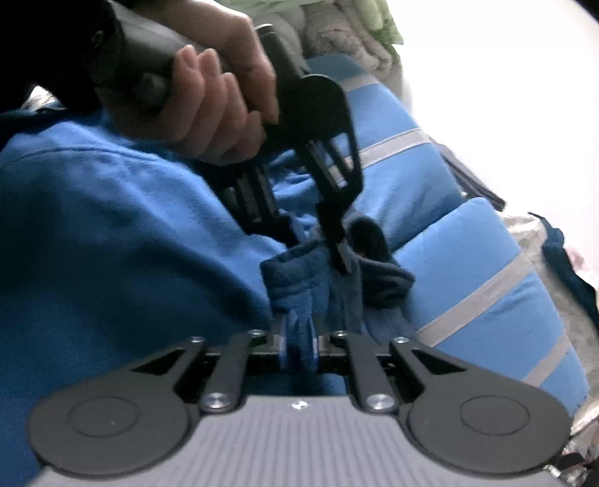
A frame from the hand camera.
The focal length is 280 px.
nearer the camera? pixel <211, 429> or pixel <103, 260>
pixel <211, 429>
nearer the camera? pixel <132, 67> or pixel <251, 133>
pixel <132, 67>
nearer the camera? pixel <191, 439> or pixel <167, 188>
pixel <191, 439>
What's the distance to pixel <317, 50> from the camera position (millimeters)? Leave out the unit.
680
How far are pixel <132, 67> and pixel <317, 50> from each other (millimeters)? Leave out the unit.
823
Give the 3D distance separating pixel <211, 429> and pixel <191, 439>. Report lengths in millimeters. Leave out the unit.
5
